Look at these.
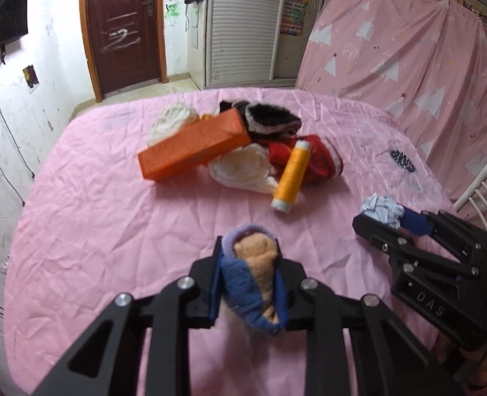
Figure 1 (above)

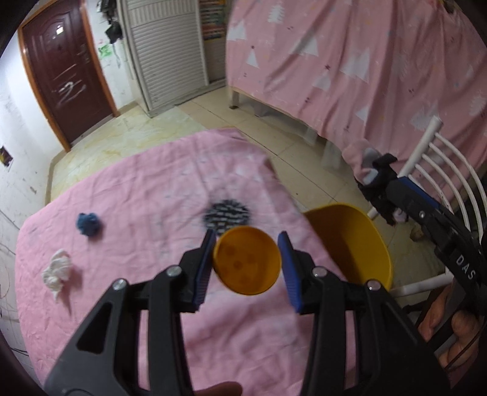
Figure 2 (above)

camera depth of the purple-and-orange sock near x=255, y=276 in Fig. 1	84 mm.
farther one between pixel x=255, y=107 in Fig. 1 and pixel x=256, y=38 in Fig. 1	Pixel x=256, y=38 in Fig. 1.
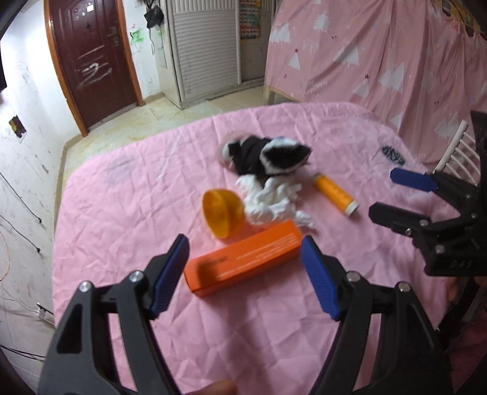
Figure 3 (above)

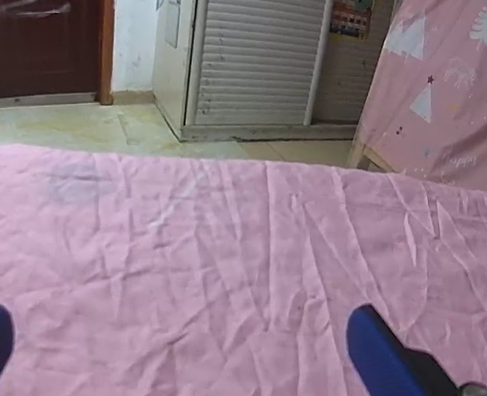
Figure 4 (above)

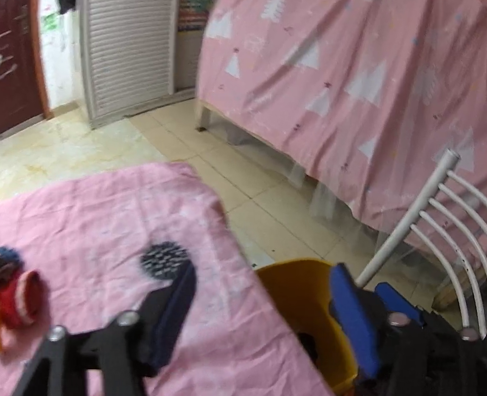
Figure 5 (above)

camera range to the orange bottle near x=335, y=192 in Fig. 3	178 mm.
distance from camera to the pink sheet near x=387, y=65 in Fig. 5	888 mm.
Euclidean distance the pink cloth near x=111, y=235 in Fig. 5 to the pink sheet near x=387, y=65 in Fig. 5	1151 mm.
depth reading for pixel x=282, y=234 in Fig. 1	152 mm.
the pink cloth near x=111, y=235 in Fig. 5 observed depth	270 mm.
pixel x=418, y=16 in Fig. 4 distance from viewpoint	1502 mm.
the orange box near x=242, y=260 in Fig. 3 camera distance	128 mm.
